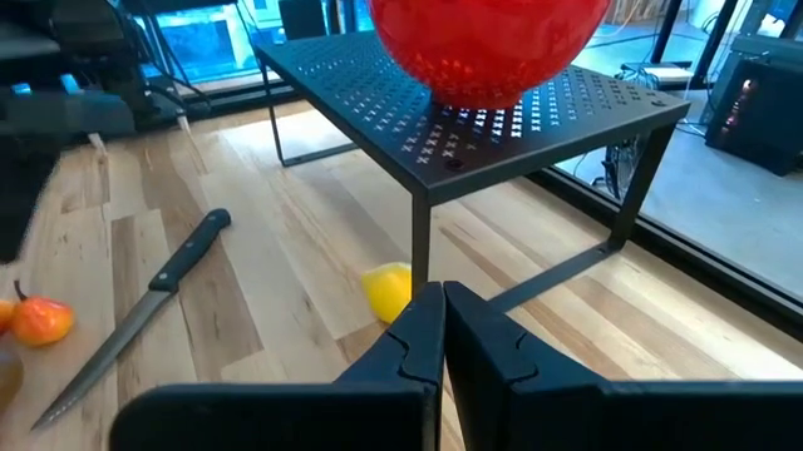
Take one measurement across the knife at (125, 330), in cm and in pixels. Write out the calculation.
Real span: about 20.3 cm
Endpoints: (45, 425), (226, 212)
Apparent span = sqrt((226 - 45)^2 + (425 - 212)^2) = 280 px
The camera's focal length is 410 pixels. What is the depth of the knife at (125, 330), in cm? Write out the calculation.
Depth = focal length * real span / apparent span = 410 * 20.3 / 280 = 29.7 cm
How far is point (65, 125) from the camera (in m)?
0.21
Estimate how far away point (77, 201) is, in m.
0.43
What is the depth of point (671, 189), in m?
2.02
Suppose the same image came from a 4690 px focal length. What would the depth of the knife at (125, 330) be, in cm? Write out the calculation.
Depth = focal length * real span / apparent span = 4690 * 20.3 / 280 = 340.0 cm
